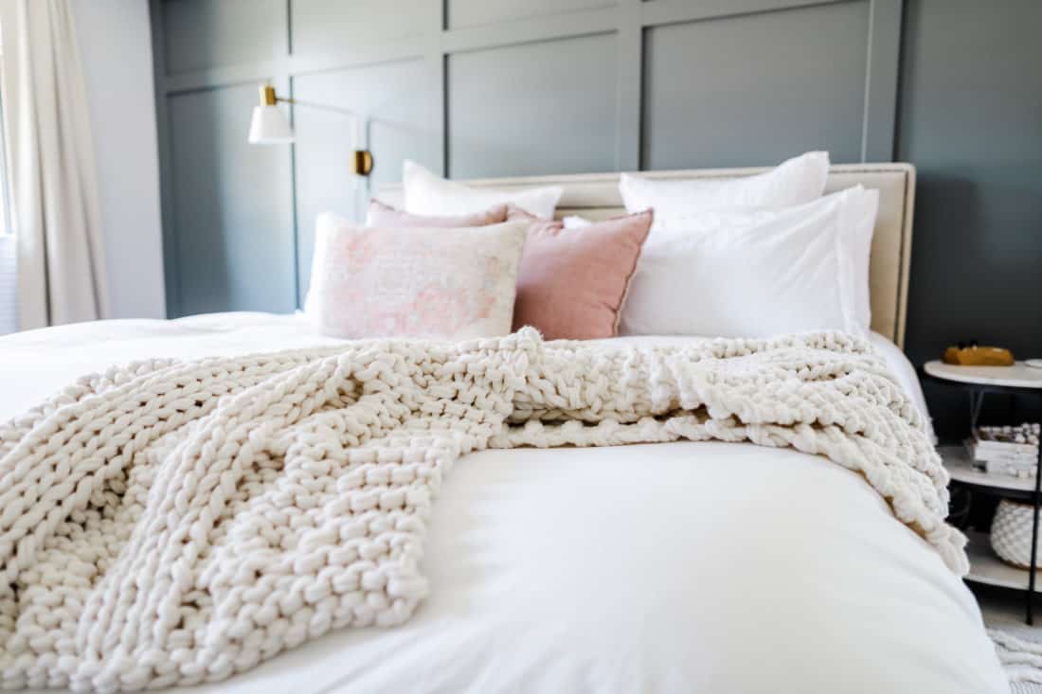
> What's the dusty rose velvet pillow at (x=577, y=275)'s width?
50 cm
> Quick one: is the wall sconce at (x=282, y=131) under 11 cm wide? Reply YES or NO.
NO
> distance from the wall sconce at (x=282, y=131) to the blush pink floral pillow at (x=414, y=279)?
165 cm
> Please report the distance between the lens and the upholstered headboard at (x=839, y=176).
301 cm
